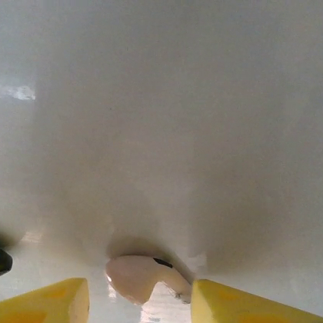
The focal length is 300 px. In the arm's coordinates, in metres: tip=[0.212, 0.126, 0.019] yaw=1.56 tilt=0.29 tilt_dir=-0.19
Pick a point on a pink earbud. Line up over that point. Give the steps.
Pink earbud: at (138, 278)
Spot straight below the gripper: (140, 292)
Gap right in the picture ≈ -0.001 m
Gap up in the picture ≈ 0.009 m
Picture right, in the arm's axes = (cos(yaw), sin(yaw)) = (cos(1.56), sin(1.56)) = (0.011, 1.000)
Picture up, in the arm's axes = (-sin(yaw), cos(yaw)) = (-1.000, 0.011)
Move = gap right × picture right + gap up × picture up = -0.001 × (0.011, 1.000) + 0.009 × (-1.000, 0.011) = (-0.009, -0.001) m
New position = tip + move = (0.212, 0.126) + (-0.009, -0.001) = (0.203, 0.125) m
Distance to move = √((-0.009)² + (-0.001)²) = 0.009 m
Lined up before moving (within 0.02 m)? 0.009 < 0.02, so yes
